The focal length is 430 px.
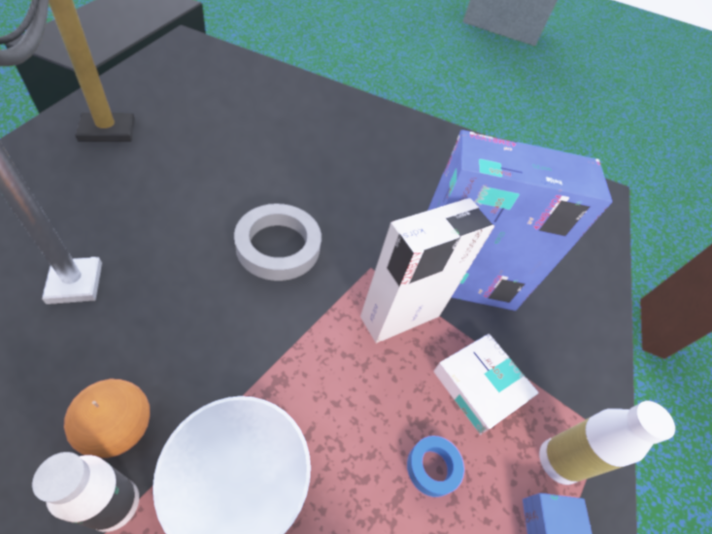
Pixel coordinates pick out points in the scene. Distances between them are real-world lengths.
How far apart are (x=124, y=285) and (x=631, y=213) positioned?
2.192 metres

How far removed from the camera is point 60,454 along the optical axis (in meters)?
0.290

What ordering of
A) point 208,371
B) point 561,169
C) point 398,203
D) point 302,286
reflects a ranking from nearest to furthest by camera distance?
1. point 561,169
2. point 208,371
3. point 302,286
4. point 398,203

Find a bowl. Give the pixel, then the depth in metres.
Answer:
(231, 479), 0.404 metres

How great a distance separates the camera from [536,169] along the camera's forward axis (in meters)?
0.426

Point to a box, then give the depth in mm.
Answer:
(485, 383), 479 mm

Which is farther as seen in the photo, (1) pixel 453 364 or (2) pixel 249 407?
(1) pixel 453 364

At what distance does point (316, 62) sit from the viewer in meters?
2.389

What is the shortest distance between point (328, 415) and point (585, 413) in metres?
0.301

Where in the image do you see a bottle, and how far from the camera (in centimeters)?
[85, 491], 29.5 centimeters

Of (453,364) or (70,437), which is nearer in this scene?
(70,437)

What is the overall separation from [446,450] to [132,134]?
63.0 centimetres

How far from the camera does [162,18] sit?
1.367 metres

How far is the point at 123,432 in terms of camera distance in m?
0.371

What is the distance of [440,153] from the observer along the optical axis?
0.757m

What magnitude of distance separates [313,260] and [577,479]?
37.5cm

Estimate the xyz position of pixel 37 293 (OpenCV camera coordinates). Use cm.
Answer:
(-36.5, 3.1, 48.7)

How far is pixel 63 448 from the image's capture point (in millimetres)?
400

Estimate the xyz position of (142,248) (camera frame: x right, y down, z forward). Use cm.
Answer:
(-27.3, -2.4, 54.5)

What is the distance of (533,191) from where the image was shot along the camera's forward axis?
419 millimetres
